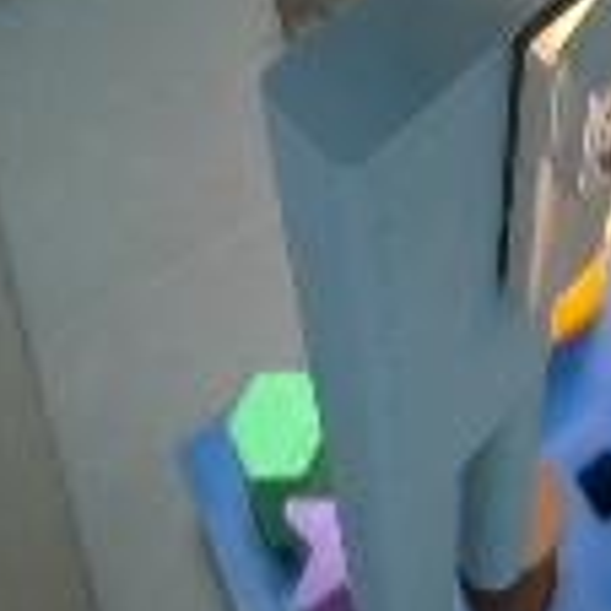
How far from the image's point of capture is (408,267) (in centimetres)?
12.9

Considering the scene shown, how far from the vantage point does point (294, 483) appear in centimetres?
33.8

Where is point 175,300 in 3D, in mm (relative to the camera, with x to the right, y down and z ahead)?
(-73, -2, 509)

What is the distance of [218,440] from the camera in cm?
40.4

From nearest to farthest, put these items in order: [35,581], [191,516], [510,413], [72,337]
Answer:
[510,413], [35,581], [191,516], [72,337]

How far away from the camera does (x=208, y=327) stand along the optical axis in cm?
49.7

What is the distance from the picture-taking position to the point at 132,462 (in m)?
0.464

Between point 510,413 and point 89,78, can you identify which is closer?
point 510,413

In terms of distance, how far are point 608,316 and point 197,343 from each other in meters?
0.227

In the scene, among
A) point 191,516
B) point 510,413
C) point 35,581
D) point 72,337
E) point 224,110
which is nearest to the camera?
point 510,413

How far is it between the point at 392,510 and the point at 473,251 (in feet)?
0.160

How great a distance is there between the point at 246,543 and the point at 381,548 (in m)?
0.208

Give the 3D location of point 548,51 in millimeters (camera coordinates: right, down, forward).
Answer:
(33, -26, 114)

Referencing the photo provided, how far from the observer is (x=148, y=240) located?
0.531 m

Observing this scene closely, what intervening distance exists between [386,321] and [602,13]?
4.7cm

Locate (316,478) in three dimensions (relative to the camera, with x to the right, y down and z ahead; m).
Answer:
(0.005, 0.053, 0.346)

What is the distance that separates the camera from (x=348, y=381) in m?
0.146

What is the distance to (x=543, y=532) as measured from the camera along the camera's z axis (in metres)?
0.308

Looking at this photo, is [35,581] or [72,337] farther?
[72,337]

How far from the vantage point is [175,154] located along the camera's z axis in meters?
0.561

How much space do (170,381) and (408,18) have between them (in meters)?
0.378
